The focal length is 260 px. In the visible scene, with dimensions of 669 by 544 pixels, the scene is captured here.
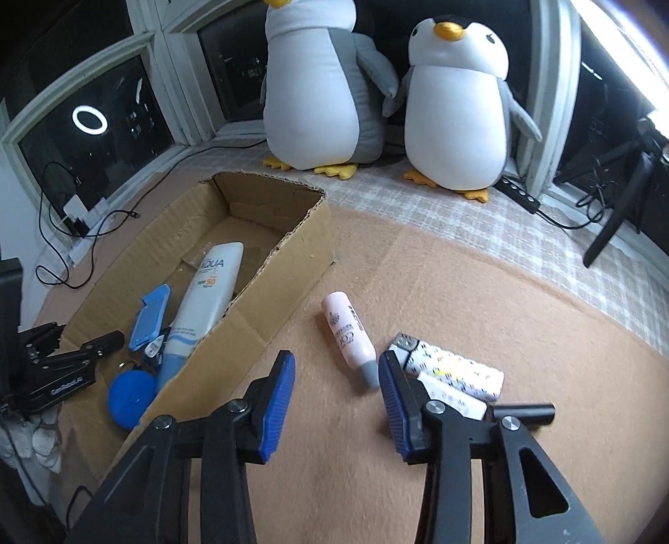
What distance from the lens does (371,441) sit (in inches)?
5.46

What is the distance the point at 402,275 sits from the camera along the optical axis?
0.21m

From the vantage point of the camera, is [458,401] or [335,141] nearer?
[458,401]

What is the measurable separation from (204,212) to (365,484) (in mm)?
295

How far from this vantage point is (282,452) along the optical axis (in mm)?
140

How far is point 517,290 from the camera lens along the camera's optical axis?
0.18 meters

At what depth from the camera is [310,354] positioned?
0.18 metres

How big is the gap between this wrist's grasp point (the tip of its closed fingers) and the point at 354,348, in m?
0.03

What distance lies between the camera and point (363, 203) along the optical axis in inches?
10.62

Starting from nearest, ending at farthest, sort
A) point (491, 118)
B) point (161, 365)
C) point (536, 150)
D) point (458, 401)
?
point (458, 401)
point (161, 365)
point (491, 118)
point (536, 150)

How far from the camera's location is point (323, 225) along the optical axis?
0.588 feet

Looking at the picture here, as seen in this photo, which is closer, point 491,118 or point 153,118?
point 491,118

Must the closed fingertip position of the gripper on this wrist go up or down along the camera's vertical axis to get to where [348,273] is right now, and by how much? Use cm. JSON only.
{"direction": "up", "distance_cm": 5.0}

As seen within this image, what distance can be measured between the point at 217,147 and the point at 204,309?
45.0 centimetres

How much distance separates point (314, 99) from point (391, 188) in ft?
0.46

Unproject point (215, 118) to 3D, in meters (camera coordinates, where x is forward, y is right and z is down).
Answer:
(0.488, -0.299, -0.430)

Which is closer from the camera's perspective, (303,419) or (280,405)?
(280,405)

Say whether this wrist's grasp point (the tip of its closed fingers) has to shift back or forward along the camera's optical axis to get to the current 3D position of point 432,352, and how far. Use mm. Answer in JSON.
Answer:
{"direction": "forward", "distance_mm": 26}

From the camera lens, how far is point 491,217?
0.24 m

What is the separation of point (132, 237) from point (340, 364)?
392mm

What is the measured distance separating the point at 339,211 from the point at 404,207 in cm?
7.0

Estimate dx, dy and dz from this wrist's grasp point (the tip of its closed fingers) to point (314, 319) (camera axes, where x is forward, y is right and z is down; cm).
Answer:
(6.4, -1.7, -1.5)

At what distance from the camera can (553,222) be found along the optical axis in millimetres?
220

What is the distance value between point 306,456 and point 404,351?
93 mm

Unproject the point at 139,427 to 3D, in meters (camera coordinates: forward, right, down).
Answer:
(0.090, -0.101, 0.070)

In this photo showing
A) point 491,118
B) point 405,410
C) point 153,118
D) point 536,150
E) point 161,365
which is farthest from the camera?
point 153,118

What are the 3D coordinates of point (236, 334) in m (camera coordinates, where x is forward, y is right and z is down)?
(0.140, -0.057, 0.025)
